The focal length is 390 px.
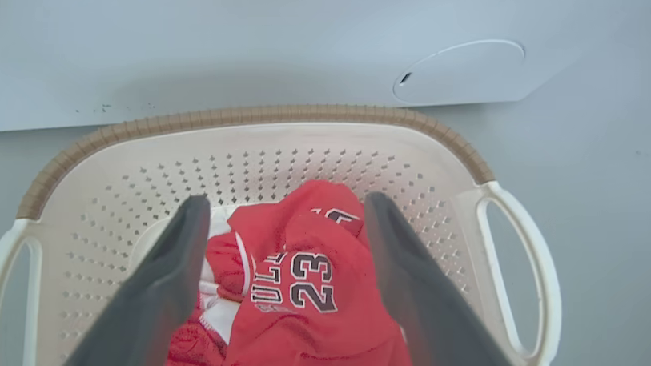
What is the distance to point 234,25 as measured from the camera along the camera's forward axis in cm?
26.3

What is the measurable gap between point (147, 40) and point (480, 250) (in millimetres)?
274

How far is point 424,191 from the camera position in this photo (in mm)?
322

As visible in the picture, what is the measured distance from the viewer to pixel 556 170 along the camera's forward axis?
47.4 centimetres

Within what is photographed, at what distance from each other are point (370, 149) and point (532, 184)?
0.839 ft

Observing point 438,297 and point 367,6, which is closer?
point 438,297

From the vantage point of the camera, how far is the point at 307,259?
0.273 m

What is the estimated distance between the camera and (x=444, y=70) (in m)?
0.348

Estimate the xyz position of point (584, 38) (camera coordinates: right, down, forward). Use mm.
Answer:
(205, -116, 324)

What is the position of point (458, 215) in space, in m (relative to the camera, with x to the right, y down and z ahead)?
(0.097, 0.024, 0.301)

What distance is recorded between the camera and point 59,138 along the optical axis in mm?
384

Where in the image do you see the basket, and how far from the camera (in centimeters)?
(252, 117), 26.4 centimeters

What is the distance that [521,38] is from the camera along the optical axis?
0.317 meters

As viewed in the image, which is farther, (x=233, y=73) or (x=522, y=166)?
(x=522, y=166)

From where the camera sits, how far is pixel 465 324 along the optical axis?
68mm

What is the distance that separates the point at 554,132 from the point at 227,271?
1.361ft

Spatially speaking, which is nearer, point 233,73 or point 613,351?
point 233,73

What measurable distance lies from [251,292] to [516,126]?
0.376 meters
